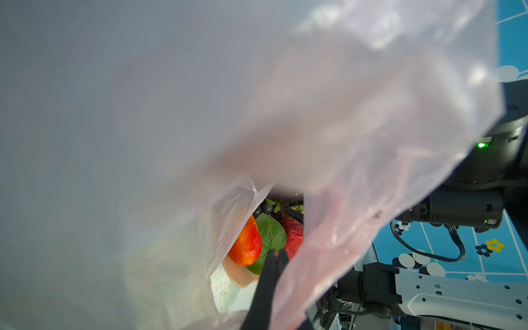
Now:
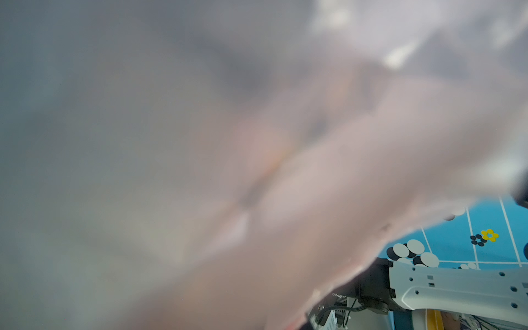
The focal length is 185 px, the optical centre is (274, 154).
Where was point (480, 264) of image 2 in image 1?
[487, 275]
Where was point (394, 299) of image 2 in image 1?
[400, 305]
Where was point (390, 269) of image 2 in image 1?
[396, 275]
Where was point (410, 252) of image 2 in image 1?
[416, 263]
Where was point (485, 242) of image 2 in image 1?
[491, 252]
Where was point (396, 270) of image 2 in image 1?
[402, 277]
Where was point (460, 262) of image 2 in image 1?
[467, 273]
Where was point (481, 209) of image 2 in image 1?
hidden
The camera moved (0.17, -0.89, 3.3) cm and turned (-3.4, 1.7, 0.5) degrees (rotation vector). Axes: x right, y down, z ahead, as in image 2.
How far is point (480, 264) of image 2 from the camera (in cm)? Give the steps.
In image 1: (487, 275)
Lens distortion: small, but non-square pixels can throw off triangulation
Depth: about 54.3 cm
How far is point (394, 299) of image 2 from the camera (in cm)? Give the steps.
In image 1: (400, 305)
Lens distortion: small, but non-square pixels can throw off triangulation
Depth: about 36.8 cm
